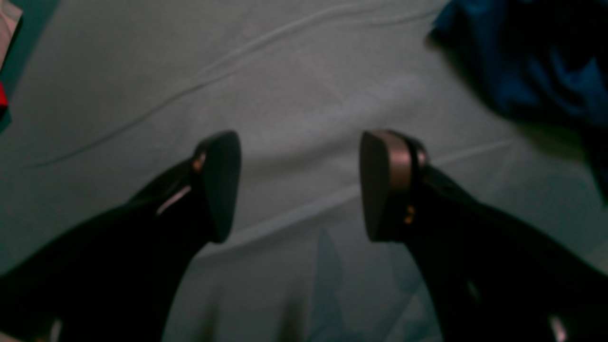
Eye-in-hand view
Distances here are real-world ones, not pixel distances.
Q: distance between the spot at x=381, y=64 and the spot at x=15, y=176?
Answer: 13 inches
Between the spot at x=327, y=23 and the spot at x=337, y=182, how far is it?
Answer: 5 inches
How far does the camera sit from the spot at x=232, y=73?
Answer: 9 inches
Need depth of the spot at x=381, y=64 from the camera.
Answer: 9 inches
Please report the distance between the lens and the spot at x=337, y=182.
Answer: 9 inches
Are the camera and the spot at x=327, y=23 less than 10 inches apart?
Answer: Yes
